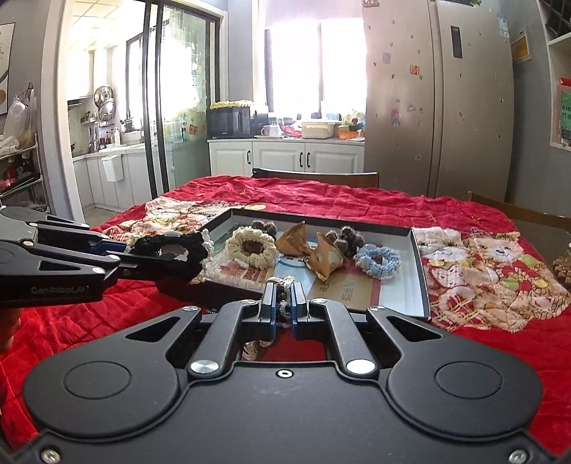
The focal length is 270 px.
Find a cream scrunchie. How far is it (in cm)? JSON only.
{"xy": [244, 234], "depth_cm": 37.1}
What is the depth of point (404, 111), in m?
1.260
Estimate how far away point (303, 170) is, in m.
1.996
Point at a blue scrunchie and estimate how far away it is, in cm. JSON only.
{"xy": [363, 258], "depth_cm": 33.3}
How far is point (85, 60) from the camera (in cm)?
253.6
